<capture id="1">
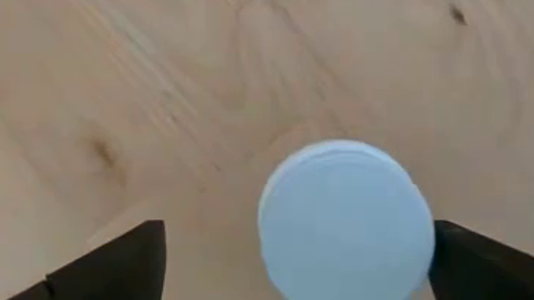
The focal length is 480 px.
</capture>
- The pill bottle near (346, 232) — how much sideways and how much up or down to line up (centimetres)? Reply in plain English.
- 1.0 centimetres right and 0.7 centimetres up, then it's aligned.
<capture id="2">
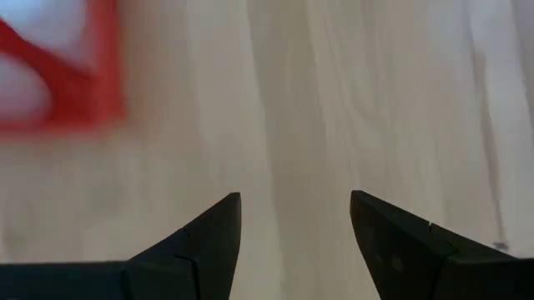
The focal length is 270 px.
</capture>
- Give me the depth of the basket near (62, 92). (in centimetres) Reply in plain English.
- Depth: 18.4 centimetres.
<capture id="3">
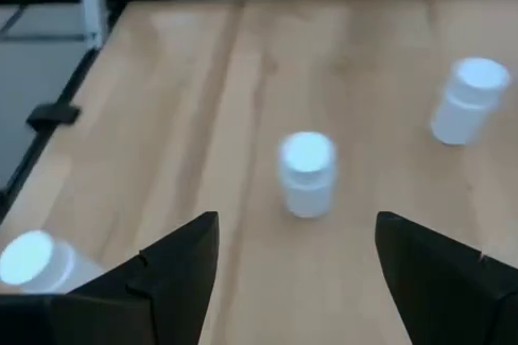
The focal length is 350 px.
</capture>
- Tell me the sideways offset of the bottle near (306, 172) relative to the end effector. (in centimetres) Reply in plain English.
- For the bottle near (306, 172): 2.0 centimetres right.
